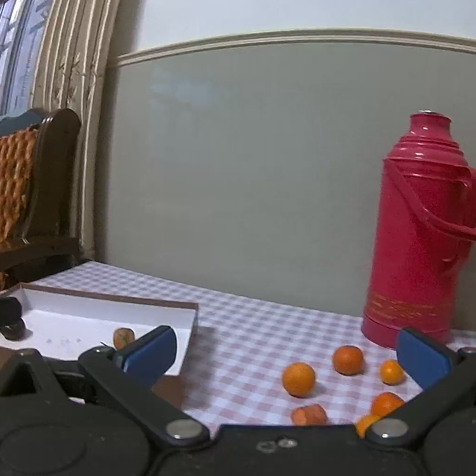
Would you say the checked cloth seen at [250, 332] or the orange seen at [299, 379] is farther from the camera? The checked cloth
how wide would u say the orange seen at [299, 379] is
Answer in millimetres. Approx. 39 mm
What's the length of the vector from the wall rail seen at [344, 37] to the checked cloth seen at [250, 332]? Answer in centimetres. Approx. 59.0 cm
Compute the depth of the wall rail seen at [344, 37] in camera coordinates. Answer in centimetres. Approx. 61.1 cm
